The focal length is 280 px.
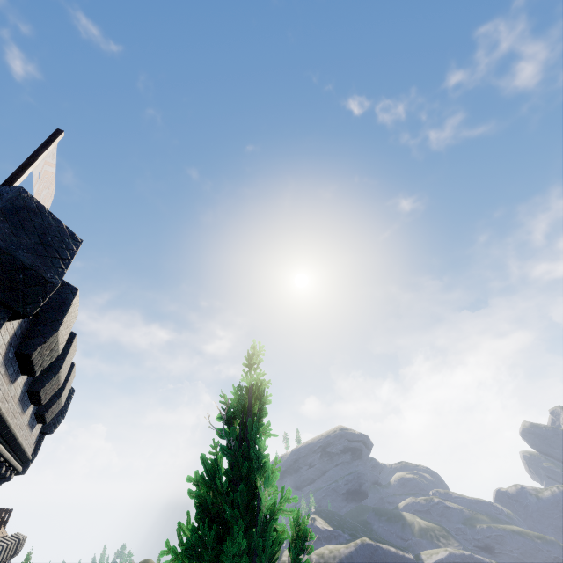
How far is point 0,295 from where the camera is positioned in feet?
14.2

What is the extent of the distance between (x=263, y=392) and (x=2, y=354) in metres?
5.06

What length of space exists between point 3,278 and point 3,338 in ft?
4.36

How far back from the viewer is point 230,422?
10.9 ft

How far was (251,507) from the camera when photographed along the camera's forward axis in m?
2.75

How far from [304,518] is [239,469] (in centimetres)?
80

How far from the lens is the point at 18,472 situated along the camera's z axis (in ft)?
33.0

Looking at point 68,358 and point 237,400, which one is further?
point 68,358

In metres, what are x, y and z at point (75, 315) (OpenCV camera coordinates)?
(-5.47, 0.90, 7.46)

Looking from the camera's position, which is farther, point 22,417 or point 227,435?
point 22,417

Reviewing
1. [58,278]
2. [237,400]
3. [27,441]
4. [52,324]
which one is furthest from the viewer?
[27,441]

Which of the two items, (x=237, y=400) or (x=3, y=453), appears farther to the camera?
(x=3, y=453)

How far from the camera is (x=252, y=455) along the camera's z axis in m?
2.78

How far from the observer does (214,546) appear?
242 cm

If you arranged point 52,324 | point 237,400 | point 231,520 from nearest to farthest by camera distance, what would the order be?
point 231,520 < point 237,400 < point 52,324

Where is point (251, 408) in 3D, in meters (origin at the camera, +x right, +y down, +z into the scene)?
(-0.37, 1.55, 3.44)

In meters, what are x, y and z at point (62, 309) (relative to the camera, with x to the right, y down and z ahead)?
(-5.08, 0.64, 6.54)

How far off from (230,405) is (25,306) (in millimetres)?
4012

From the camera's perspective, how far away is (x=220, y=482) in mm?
2758

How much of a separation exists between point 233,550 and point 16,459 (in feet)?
37.7

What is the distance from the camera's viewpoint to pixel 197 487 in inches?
111

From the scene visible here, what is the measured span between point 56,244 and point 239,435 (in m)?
4.84

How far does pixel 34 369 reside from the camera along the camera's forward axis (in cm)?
640
